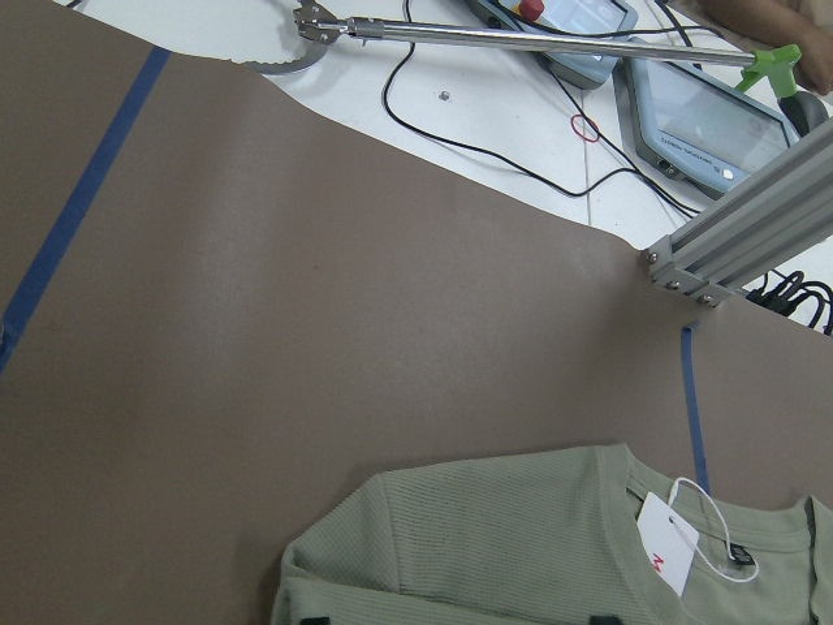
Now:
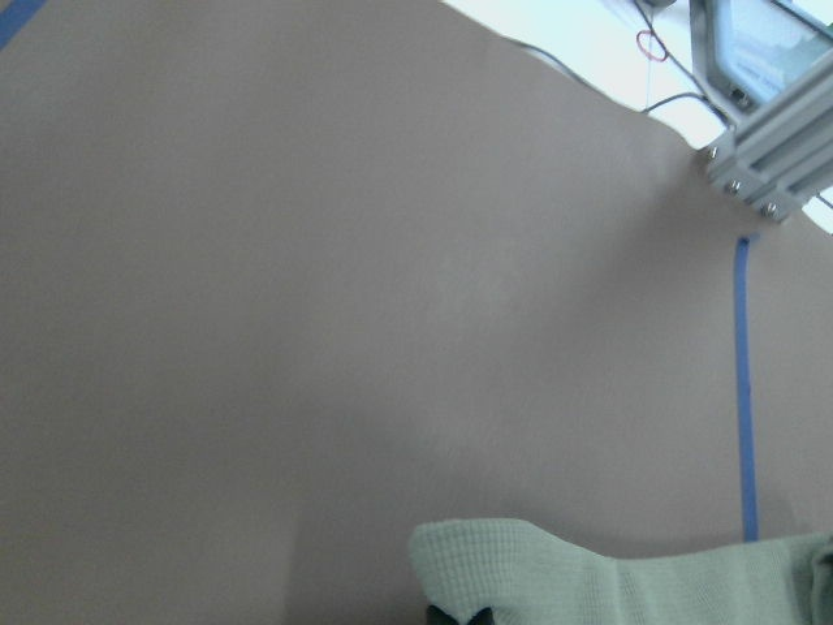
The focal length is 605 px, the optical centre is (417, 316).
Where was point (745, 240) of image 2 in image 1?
[688, 328]
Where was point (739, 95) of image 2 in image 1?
[666, 165]
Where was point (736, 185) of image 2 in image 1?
[675, 284]
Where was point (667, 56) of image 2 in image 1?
[599, 137]
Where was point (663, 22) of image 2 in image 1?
[592, 104]
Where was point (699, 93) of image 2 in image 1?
[631, 167]
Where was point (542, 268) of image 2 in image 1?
[526, 390]
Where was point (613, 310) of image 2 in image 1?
[589, 417]
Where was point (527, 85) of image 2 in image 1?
[492, 218]
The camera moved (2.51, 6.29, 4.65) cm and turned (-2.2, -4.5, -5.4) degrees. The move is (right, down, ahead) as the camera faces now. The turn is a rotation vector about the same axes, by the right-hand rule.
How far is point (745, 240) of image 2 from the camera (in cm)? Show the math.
Same point in image 1: (688, 328)
Lens distortion: small
Corrected for the turn = (688, 328) rotated by (2.2, 4.5, 5.4) degrees = (746, 334)
Shift in y = 334 - 240 = 94 px
Pixels from centre = 334 - 316 = 18 px
Depth = (focal length * move down - pixels from centre * move ahead) / shift = (605 * 6.29 - 18 * 4.65) / 94 = (3805.45 - 83.7) / 94 = 3721.75 / 94 = 39.6 cm
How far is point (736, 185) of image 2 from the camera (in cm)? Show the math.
Same point in image 1: (675, 284)
Lens distortion: small
Corrected for the turn = (675, 284) rotated by (2.2, 4.5, 5.4) degrees = (737, 287)
Shift in y = 287 - 185 = 102 px
Pixels from centre = 287 - 316 = -29 px
Depth = (focal length * move down - pixels from centre * move ahead) / shift = (605 * 6.29 - (-29) * 4.65) / 102 = (3805.45 - (-134.85)) / 102 = 3940.3 / 102 = 38.6 cm
